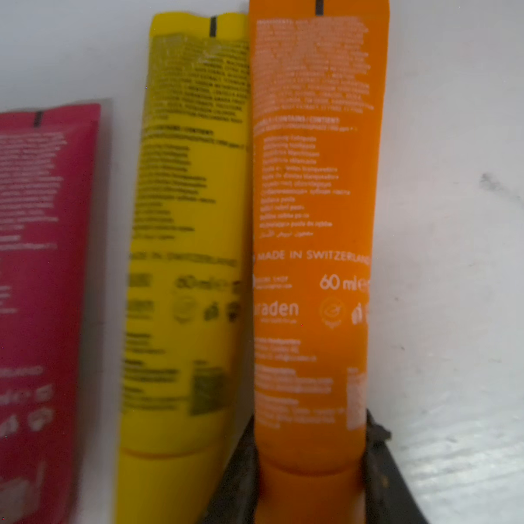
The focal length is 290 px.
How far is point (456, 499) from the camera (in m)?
0.095
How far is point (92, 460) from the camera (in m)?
0.103
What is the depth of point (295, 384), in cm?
7.6
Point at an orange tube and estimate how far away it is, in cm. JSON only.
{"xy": [314, 227], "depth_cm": 7.9}
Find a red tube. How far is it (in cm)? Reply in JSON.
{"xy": [19, 294], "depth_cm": 8.6}
